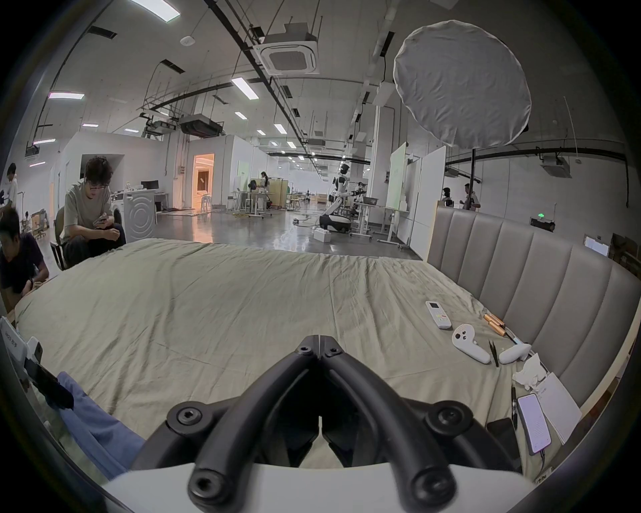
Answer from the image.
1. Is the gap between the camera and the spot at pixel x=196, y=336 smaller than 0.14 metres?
no
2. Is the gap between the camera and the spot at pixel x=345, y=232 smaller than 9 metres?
yes
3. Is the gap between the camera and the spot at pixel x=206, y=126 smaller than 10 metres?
yes
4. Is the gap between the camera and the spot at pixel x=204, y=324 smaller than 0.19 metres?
no
